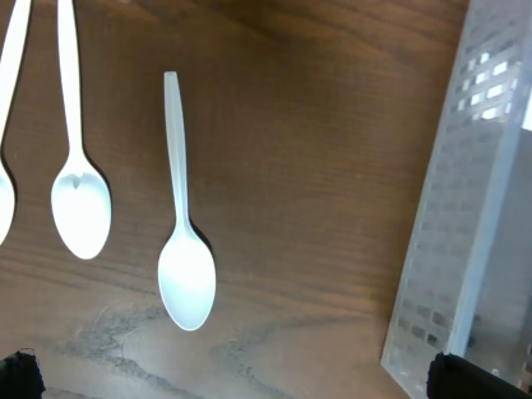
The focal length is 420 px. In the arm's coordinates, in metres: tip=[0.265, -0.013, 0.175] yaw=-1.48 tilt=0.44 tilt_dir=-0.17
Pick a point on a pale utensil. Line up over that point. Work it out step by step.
Pale utensil: pixel (185, 259)
Spot straight below the gripper: (197, 270)
Gap right in the image ~ -0.008 m
Gap up in the image ~ 0.008 m
Image right, in the arm's axes = (cos(yaw), sin(yaw)) = (cos(-1.48), sin(-1.48)) = (0.091, -0.996)
Image up, in the arm's axes = (-sin(yaw), cos(yaw)) = (0.996, 0.091)
Move = gap right * image right + gap up * image up = -0.008 * (0.091, -0.996) + 0.008 * (0.996, 0.091) = (0.007, 0.009) m
New position = tip + move = (0.265, -0.013) + (0.007, 0.009) = (0.272, -0.004) m
Length of the move = sqrt(0.007**2 + 0.009**2) = 0.011 m
Lined up before the move (within 0.02 m)? 0.011 < 0.02, so yes
